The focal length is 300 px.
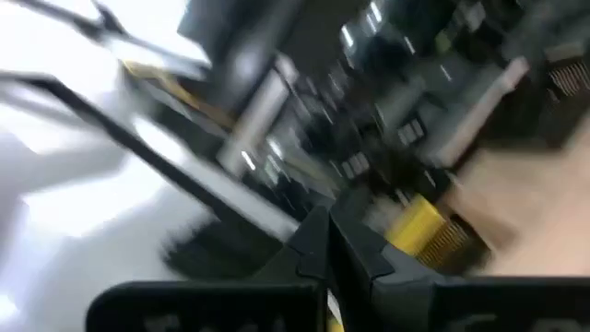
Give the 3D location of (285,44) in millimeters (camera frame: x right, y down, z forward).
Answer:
(-88, -691, 1681)

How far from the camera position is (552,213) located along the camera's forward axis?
1.142 feet

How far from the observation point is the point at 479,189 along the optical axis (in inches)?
22.35

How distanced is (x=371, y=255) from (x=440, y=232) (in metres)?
0.55

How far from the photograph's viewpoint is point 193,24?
1.67 meters

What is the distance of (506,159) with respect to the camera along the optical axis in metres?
0.55

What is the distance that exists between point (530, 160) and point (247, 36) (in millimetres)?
1553

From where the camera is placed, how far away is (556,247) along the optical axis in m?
0.32

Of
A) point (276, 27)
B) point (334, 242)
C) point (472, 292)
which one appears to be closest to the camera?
point (472, 292)

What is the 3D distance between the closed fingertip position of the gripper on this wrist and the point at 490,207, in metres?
0.51

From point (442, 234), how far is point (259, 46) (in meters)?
1.48

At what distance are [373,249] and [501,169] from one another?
598 millimetres

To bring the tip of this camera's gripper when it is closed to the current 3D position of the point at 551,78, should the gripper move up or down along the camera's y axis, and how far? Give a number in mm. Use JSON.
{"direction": "up", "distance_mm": 194}

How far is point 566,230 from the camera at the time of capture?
32.0 centimetres

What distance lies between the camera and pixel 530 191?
454 millimetres

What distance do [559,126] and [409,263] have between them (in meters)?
0.59

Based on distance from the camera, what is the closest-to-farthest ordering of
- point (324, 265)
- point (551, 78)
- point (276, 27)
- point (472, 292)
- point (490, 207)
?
point (472, 292) < point (324, 265) < point (490, 207) < point (551, 78) < point (276, 27)

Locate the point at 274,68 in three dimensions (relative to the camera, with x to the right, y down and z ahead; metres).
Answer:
(-0.151, -0.556, 1.684)

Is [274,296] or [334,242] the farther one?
[334,242]

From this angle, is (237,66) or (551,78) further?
(237,66)

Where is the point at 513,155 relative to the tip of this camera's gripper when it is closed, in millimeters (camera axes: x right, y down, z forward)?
(379, -40, 435)

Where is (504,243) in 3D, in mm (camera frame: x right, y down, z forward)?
(265, 98, 384)

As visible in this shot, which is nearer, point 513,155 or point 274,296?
point 274,296

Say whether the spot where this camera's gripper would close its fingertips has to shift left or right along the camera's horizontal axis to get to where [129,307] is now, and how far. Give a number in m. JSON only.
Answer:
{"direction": "left", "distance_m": 0.031}

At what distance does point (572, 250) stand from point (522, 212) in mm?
149

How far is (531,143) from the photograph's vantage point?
1.699 feet

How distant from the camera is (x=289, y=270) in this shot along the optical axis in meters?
0.06
